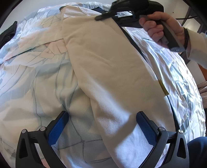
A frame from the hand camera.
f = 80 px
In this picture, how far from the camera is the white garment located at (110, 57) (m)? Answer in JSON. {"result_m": 0.127}
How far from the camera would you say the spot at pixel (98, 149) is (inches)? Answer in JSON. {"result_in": 3.2}
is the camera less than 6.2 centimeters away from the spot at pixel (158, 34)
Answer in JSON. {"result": false}
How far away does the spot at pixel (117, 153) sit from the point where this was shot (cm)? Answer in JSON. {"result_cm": 7.7}
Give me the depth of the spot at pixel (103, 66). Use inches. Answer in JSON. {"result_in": 4.9}
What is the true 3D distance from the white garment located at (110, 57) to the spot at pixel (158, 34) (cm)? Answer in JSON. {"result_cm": 12.2}
